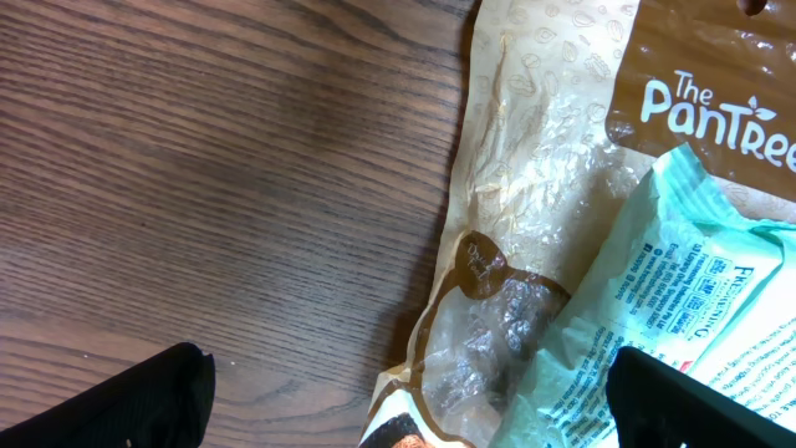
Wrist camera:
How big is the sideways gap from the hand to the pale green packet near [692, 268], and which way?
right by 2.6 in
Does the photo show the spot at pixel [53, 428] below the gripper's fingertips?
yes
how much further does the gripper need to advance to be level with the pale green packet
0.2 in
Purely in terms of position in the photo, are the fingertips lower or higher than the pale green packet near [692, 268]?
lower
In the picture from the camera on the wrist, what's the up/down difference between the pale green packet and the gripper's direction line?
up by 1.0 in
